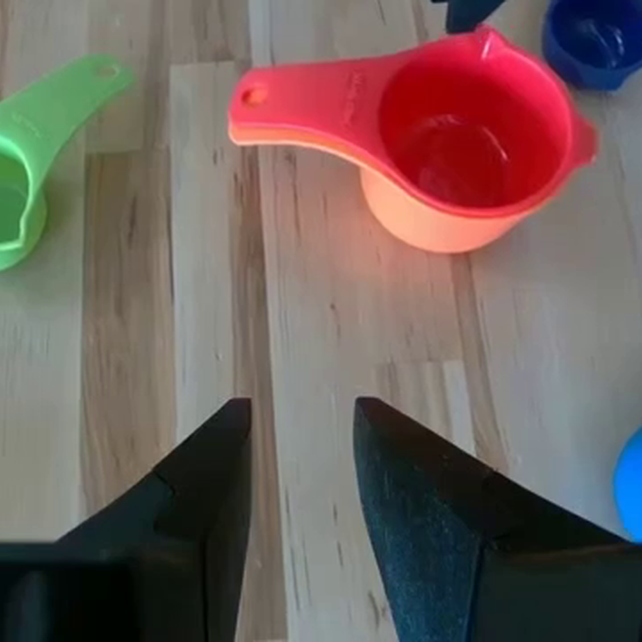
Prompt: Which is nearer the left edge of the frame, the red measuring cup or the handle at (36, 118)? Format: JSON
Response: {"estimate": "the handle"}

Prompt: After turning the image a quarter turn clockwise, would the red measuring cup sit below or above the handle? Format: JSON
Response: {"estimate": "below"}

